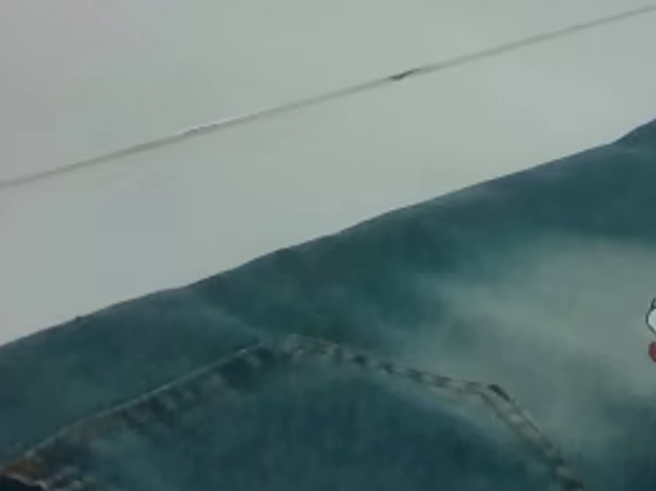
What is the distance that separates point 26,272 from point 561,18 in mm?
354

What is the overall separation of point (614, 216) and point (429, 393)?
0.149 meters

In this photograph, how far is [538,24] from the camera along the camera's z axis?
0.738m

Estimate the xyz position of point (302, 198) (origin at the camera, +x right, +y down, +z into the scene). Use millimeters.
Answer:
(-9, -17, 551)

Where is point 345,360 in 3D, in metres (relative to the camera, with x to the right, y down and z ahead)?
(0.005, 0.033, 0.446)

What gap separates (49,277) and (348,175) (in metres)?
0.133

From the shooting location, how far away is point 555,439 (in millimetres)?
426

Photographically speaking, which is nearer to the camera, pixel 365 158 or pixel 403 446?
pixel 403 446

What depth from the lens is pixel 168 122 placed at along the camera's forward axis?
60.0 centimetres

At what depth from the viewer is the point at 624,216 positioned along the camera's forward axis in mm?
555

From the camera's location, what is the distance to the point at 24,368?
0.413 meters

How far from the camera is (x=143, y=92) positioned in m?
0.623

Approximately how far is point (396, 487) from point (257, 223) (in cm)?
15.7

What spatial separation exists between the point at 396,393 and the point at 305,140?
183 mm

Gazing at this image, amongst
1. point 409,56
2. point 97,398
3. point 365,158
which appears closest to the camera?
point 97,398

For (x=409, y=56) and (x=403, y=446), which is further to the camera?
(x=409, y=56)

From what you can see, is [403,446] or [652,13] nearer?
[403,446]

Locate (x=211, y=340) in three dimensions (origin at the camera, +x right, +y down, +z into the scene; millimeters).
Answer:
(-34, 28, 446)

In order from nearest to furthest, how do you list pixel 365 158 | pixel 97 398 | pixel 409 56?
pixel 97 398
pixel 365 158
pixel 409 56

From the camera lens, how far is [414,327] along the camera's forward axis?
0.468 metres

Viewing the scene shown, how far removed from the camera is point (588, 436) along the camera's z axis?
42.9 centimetres

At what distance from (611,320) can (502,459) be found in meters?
0.092

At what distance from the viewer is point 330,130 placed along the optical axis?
608 mm
